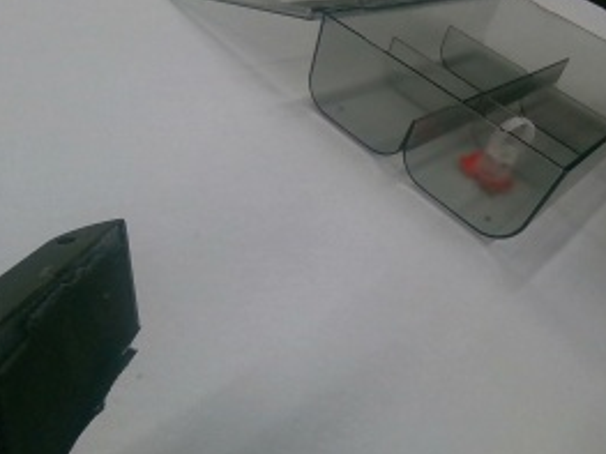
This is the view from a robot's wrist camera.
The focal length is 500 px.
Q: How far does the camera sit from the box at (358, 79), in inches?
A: around 8.6 in
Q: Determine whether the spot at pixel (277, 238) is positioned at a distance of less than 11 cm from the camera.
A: no
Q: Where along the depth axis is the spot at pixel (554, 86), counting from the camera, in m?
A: around 0.318 m
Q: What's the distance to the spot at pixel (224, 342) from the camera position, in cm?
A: around 14.4 cm
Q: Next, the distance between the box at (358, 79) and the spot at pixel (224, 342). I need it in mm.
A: around 130 mm
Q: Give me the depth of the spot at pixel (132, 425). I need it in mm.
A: around 123 mm
